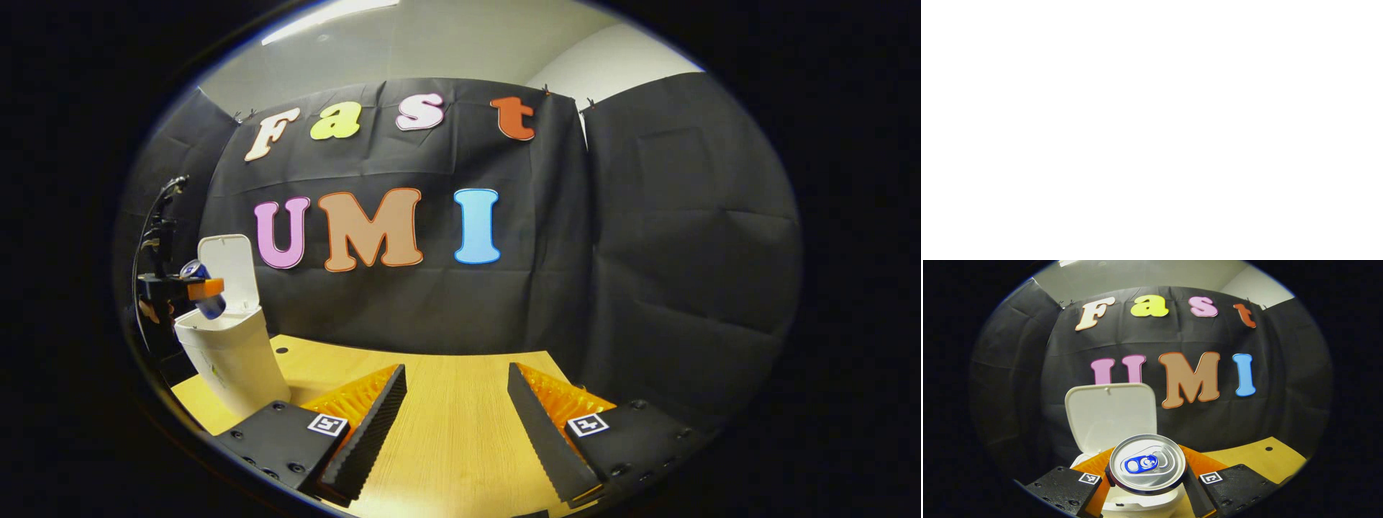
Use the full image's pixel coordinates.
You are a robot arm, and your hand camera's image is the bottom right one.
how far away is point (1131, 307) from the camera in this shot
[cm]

I'd estimate 59.9 centimeters.

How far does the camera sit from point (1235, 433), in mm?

It's 574 millimeters away.

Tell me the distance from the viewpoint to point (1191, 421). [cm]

I'd say 61.6 centimeters.

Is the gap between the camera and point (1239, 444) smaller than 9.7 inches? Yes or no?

no

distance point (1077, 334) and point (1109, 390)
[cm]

approx 69.9 centimeters

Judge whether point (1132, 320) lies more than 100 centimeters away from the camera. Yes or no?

no

